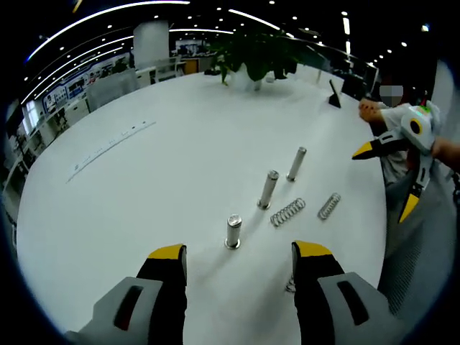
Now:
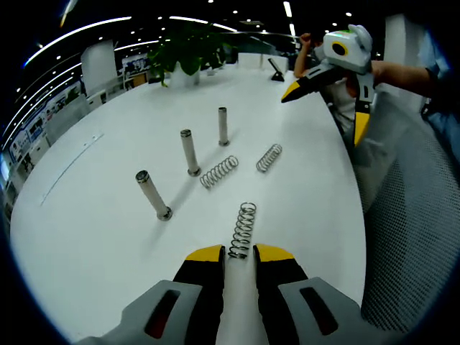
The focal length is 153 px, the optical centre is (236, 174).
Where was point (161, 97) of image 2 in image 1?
[219, 96]
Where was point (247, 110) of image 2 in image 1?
[311, 140]
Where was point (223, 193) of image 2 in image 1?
[288, 234]
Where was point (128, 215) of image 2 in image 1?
[189, 235]
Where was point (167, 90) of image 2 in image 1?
[226, 90]
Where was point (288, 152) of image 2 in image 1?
[345, 202]
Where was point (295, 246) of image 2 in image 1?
hidden
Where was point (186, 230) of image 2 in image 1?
[251, 264]
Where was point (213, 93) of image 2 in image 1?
[276, 107]
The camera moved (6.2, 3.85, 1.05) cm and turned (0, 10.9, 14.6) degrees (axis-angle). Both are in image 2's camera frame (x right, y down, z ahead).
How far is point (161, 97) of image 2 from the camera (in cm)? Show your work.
Match in image 1: (219, 96)
Lens distortion: too large to triangulate
Estimated depth ≈ 47.0 cm
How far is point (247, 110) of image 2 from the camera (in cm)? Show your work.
Match in image 1: (311, 140)
Lens distortion: too large to triangulate
Estimated depth ≈ 34.4 cm
